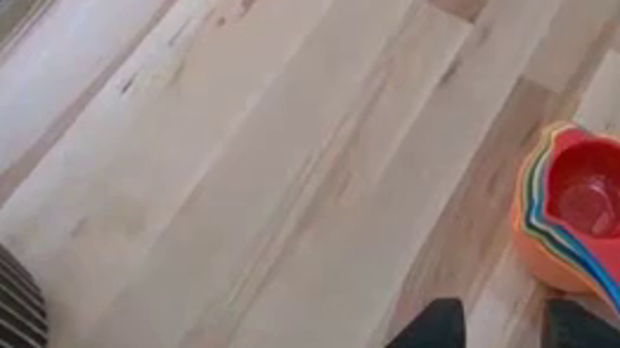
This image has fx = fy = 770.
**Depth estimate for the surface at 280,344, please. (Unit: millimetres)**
430mm

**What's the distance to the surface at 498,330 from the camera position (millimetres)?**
424mm

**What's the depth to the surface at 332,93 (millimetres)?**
498mm

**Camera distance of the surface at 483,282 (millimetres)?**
437mm

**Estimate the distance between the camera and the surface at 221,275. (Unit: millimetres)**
450mm

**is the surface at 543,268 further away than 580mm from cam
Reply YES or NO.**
NO

